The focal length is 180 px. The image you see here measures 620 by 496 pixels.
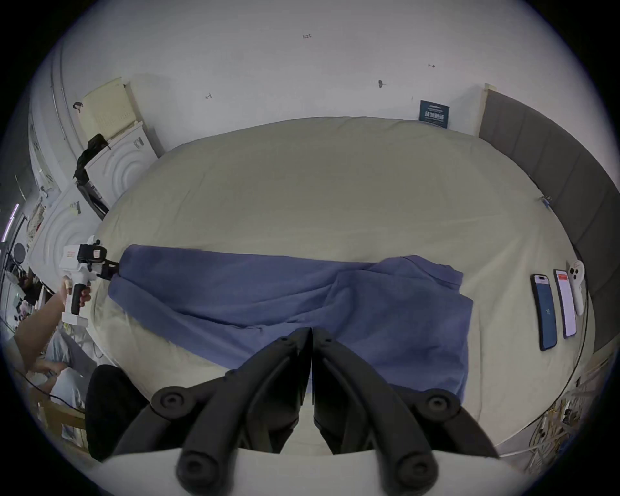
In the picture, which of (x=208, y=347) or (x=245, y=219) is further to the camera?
(x=245, y=219)

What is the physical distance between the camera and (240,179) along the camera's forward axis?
43.1 centimetres

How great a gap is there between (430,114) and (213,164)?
107.7cm

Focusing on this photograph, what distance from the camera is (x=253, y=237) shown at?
302 mm

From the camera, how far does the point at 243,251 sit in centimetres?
28.7

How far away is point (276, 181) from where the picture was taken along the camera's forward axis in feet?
1.305

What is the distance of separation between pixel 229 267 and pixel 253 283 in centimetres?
5.5

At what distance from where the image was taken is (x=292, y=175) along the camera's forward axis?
405mm

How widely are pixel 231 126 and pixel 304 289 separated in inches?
45.83

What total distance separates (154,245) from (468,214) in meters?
0.684

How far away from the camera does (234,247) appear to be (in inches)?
11.57

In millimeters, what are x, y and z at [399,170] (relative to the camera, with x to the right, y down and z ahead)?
(213, -187, 378)

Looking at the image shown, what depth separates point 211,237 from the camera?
0.316m

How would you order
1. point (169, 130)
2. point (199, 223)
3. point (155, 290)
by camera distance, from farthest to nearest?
point (169, 130)
point (199, 223)
point (155, 290)

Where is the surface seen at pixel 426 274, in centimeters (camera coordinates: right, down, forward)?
(15.3, 3.5, 21.1)

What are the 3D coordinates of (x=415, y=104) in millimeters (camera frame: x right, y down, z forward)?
(549, -751, 655)

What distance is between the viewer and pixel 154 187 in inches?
22.17

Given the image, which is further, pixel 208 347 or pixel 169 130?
pixel 169 130

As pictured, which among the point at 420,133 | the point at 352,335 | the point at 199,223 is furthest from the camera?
the point at 420,133

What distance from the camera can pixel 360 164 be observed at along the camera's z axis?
1.327ft

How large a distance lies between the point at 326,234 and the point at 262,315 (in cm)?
15.4

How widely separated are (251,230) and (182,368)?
0.256m
